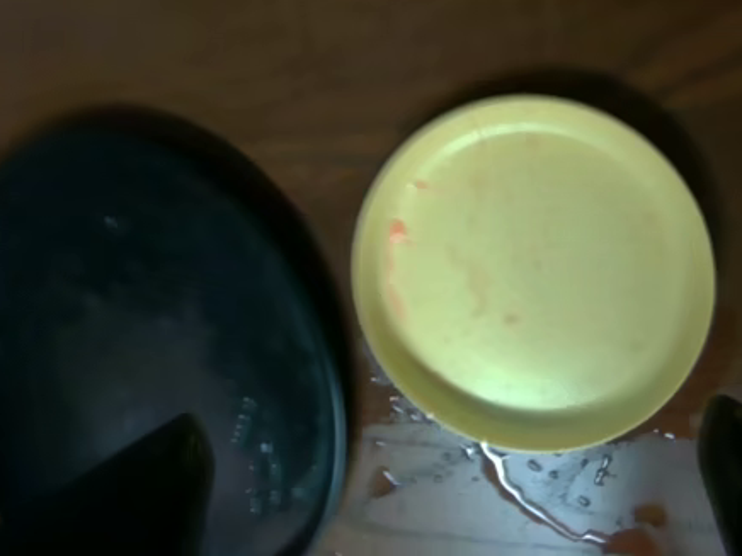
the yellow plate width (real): 19 centimetres
